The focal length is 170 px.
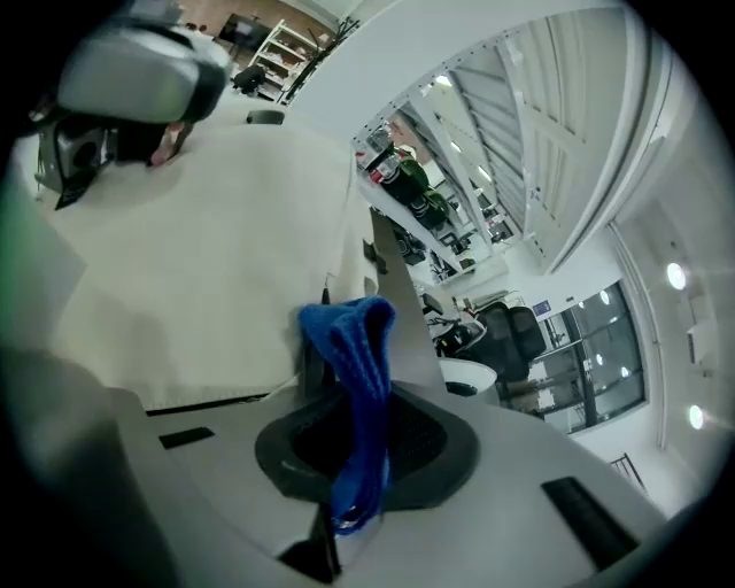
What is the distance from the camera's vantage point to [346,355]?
0.266ft

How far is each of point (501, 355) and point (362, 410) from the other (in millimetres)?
1146

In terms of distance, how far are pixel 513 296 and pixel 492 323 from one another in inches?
163.17

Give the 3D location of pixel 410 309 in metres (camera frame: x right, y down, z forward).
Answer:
(0.105, 0.041, 0.472)

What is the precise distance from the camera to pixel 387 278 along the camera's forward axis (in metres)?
0.457

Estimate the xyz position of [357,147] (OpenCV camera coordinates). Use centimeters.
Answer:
(-6.0, -58.2, 55.9)

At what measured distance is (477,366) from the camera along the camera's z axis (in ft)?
2.028

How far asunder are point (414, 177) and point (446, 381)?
111.8cm

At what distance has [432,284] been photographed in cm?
219.5

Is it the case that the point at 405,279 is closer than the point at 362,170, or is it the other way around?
the point at 405,279

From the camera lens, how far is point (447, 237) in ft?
4.721

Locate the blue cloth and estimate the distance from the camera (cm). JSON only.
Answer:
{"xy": [358, 379], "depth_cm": 8.0}

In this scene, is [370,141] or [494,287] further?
[494,287]

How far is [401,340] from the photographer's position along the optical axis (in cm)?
37.7

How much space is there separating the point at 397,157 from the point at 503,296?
485.9 cm

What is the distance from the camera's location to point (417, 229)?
1.180 meters

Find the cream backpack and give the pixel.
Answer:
(172,264)

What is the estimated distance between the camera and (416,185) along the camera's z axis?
97.0cm

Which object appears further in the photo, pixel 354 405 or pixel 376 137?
pixel 376 137
